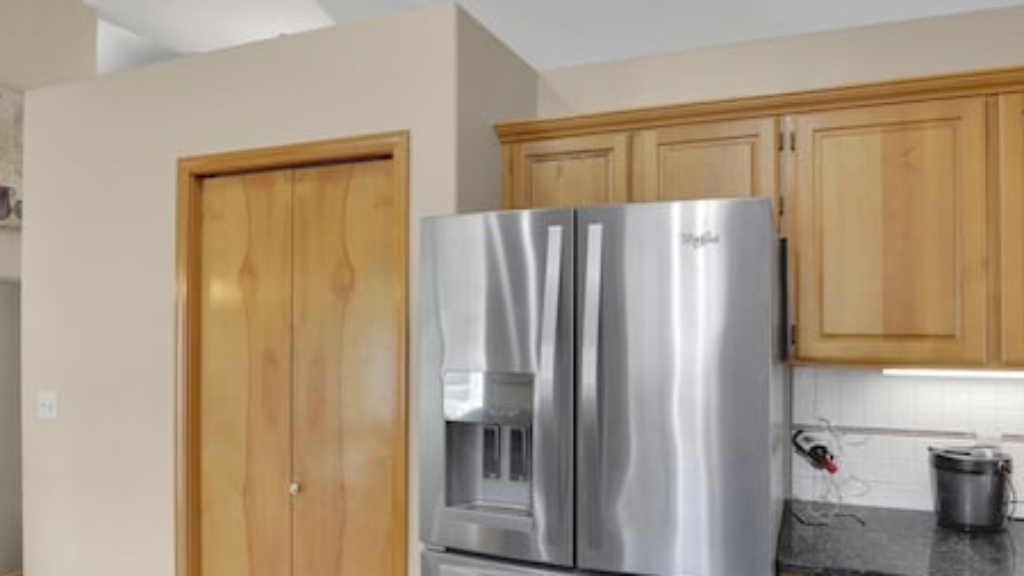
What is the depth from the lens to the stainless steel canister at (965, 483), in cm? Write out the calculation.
Edges: (970, 445), (970, 532)
Real size parallel to the image plane ≈ 26.0 cm
Size in the image = 532 - 445 = 87 px
Focal length ≈ 700 px
Distance from the camera = focal length * real size / size in the image = 700 * 26.0 / 87 = 209.2 cm
